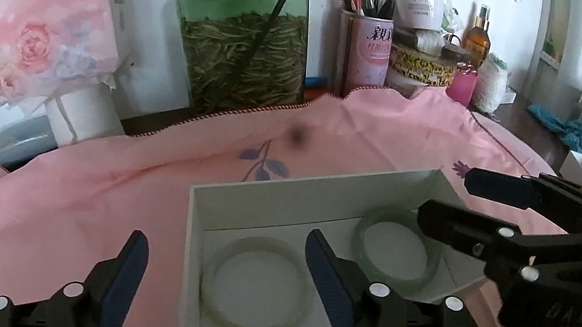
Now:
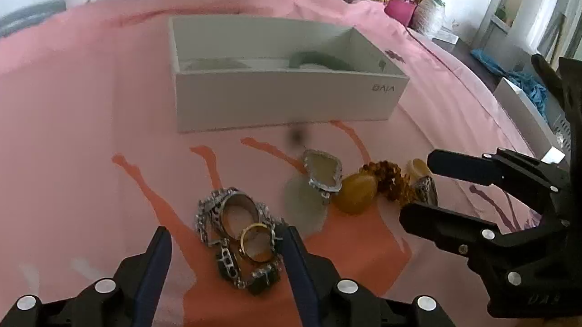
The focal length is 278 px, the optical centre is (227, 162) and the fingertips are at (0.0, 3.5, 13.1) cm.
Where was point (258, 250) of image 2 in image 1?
out of view
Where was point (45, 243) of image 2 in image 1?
out of view
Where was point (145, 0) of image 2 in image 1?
[141, 145]
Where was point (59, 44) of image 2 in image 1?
[48, 199]
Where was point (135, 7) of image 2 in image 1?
[126, 158]
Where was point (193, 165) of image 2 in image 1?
out of view
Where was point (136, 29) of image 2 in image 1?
[130, 189]
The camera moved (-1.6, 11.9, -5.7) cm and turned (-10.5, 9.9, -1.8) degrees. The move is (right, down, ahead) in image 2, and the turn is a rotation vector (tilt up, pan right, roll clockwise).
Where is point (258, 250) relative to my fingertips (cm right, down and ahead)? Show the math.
In image 1: out of view, so can't triangulate
Depth by eye ≈ 13.4 cm
Right of the camera ≈ 1.5 cm
Down from the camera ≈ 4.4 cm
Offset = (right, down, depth) − fingertips = (1.5, 4.4, 13.4) − (0.0, 3.5, 13.1) = (1.5, 0.9, 0.3) cm
Between the fingers? yes
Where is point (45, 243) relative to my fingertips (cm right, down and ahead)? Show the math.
In image 1: out of view, so can't triangulate
Depth by eye ≈ 12.3 cm
Right of the camera ≈ -9.9 cm
Down from the camera ≈ 4.4 cm
Offset = (right, down, depth) − fingertips = (-9.9, 4.4, 12.3) − (0.0, 3.5, 13.1) = (-9.9, 0.9, -0.8) cm
Between the fingers? no
